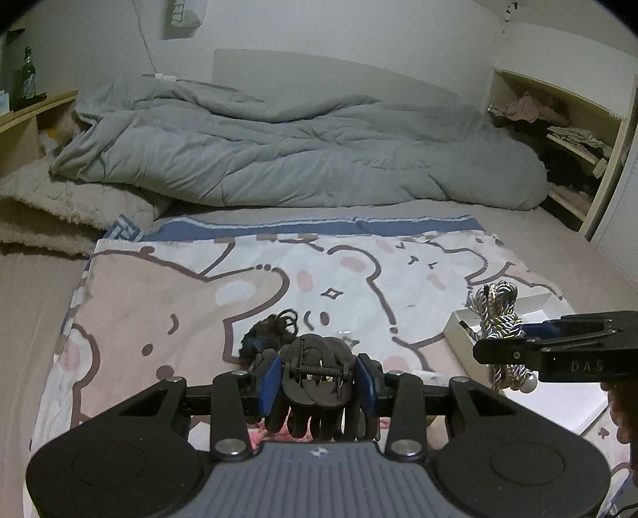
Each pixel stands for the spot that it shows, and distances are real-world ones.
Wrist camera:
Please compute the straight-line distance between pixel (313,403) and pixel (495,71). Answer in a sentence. A straight line from pixel (313,403) to pixel (495,71) would be 185.6 centimetres long.
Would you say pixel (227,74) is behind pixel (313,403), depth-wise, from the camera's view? Yep.
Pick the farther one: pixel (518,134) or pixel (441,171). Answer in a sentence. Of pixel (518,134) and pixel (441,171), the one sitting further away is pixel (518,134).
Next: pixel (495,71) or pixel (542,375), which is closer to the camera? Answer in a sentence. Measured from the camera, the closer of pixel (495,71) and pixel (542,375) is pixel (542,375).
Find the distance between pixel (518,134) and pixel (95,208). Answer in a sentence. Measured in 3D, the distance from pixel (518,134) to pixel (95,208) is 175.9 centimetres.
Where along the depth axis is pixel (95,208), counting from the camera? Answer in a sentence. From the lens, pixel (95,208) is about 45.8 centimetres away.
